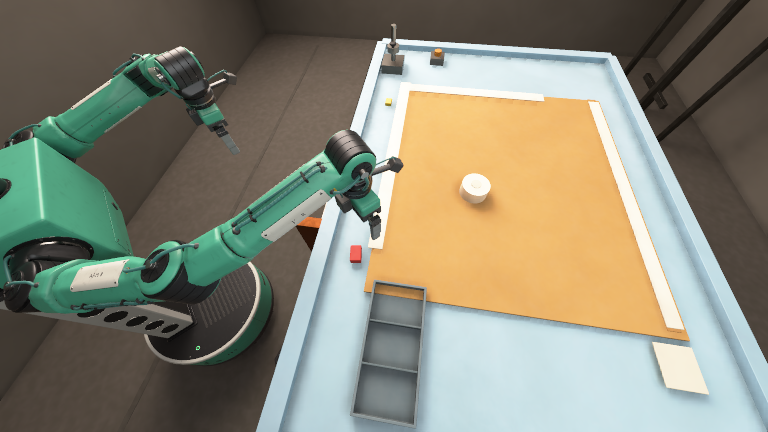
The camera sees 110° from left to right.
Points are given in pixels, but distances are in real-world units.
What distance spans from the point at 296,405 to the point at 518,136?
1.373 m

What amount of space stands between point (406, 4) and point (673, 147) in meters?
2.778

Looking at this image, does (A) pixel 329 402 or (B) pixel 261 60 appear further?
(B) pixel 261 60

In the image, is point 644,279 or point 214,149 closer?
point 644,279

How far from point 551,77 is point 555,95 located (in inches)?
6.38

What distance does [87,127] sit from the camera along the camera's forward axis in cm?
81.2

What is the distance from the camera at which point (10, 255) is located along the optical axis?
0.587m

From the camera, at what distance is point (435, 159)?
121.8cm

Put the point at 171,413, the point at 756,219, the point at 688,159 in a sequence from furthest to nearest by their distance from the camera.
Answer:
the point at 688,159 → the point at 756,219 → the point at 171,413

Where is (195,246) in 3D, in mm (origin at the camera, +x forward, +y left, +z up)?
(446, 311, -50)

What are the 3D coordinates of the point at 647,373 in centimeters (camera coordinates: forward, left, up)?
(79.8, -77.6, -46.4)

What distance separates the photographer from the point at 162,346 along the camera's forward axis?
1295 mm

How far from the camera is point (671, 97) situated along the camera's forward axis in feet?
8.427

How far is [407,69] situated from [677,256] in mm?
1498

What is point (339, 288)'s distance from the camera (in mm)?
941

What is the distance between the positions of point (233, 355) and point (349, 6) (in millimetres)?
3373

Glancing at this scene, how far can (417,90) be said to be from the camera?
1462mm

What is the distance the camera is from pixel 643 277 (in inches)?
36.64

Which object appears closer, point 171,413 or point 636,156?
point 636,156

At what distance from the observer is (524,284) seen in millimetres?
925

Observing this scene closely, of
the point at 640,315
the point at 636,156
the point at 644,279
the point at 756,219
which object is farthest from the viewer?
the point at 756,219

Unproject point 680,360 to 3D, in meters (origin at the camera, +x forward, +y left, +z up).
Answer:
(0.797, -0.872, -0.425)

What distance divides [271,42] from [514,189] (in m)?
3.388
